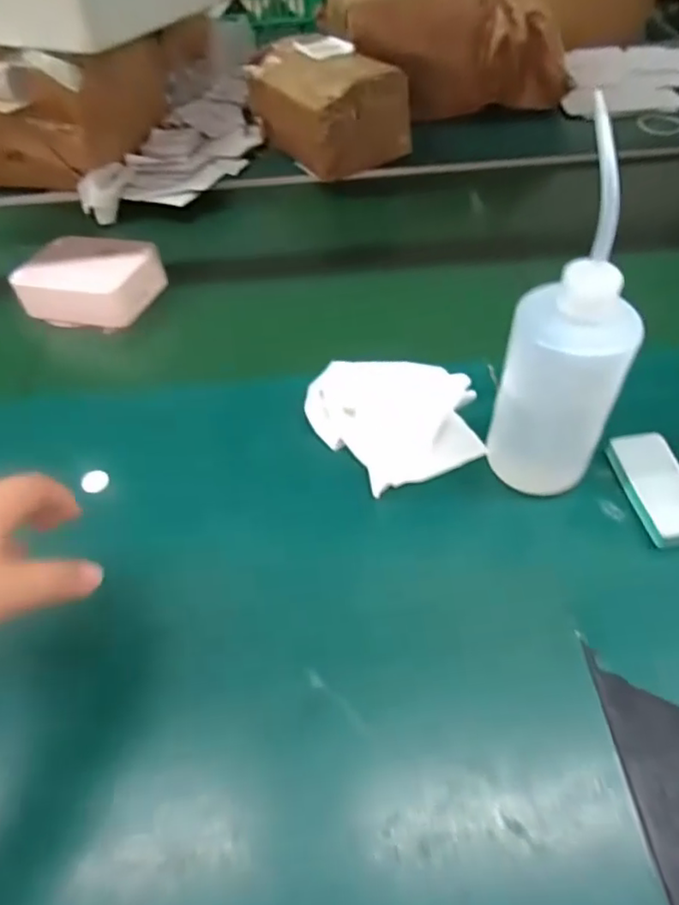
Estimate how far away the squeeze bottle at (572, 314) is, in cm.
40.3
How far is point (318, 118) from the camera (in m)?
0.78
